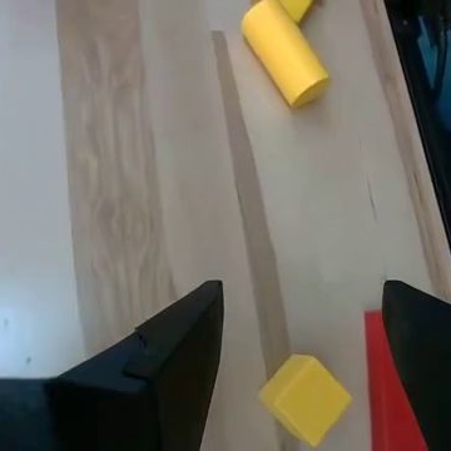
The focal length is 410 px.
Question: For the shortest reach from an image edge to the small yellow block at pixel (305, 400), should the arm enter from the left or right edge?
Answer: right

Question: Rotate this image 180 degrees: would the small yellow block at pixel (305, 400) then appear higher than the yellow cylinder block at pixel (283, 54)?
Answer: yes

